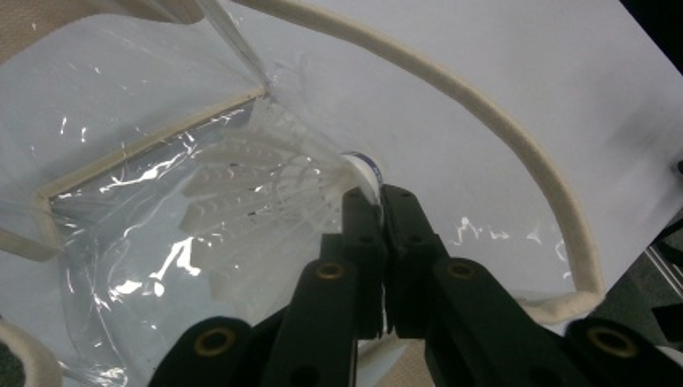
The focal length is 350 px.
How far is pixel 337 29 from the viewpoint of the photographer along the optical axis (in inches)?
5.12

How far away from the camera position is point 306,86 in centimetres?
34.7

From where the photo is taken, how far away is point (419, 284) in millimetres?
78

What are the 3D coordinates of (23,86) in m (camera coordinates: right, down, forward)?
(-0.254, -0.085, 0.276)

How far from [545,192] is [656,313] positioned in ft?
2.369

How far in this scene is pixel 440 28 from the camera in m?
0.413

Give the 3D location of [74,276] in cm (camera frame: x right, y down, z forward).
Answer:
(-19.8, 6.1, 25.6)

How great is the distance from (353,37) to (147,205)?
231mm

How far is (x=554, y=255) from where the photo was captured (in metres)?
0.374

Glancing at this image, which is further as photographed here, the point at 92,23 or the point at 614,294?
the point at 614,294

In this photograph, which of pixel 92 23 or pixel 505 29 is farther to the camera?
pixel 505 29

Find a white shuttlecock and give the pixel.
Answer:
(308, 181)

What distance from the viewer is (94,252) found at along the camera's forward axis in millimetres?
263

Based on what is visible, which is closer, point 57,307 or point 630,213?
point 57,307

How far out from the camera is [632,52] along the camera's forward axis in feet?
1.623

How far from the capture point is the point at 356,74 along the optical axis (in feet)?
1.199

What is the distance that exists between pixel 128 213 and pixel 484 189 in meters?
0.336

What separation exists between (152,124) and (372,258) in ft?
0.934
